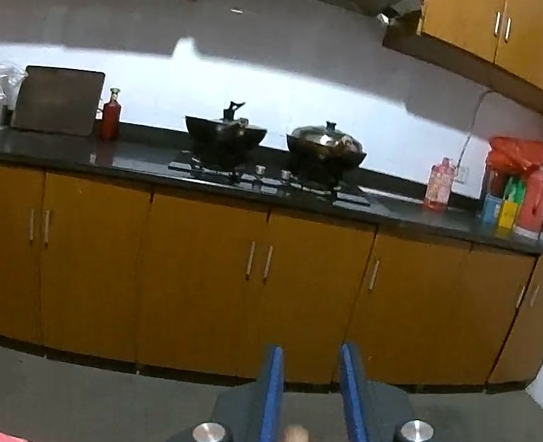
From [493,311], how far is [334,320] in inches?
28.85

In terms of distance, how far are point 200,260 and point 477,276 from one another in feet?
3.553

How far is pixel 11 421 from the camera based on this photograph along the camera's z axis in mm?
987

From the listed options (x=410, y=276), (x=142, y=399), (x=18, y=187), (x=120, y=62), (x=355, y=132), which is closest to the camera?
(x=18, y=187)

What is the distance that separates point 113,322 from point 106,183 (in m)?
0.492

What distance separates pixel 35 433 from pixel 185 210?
87.2cm

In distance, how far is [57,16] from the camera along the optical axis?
5.139 ft

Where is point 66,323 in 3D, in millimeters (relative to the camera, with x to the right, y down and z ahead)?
(-758, 355, 1328)

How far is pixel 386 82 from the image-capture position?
1.830 m

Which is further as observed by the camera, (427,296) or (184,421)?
(427,296)

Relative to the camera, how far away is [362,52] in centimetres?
178.5

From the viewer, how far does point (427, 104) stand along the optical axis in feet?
6.151

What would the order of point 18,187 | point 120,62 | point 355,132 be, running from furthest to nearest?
point 355,132
point 120,62
point 18,187

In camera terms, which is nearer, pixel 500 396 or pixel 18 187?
pixel 18 187

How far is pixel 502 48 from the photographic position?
147.0cm

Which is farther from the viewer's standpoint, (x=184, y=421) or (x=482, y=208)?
(x=482, y=208)

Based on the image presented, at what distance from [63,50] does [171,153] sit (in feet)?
2.552

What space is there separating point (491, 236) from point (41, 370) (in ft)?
6.018

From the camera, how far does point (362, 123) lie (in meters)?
1.862

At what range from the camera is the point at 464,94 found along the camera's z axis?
74.27 inches

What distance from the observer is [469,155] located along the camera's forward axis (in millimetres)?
1963

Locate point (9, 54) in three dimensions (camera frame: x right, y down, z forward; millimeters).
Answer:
(-1287, -829, 1567)

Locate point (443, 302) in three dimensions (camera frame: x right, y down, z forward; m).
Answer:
(0.679, 0.316, 1.495)
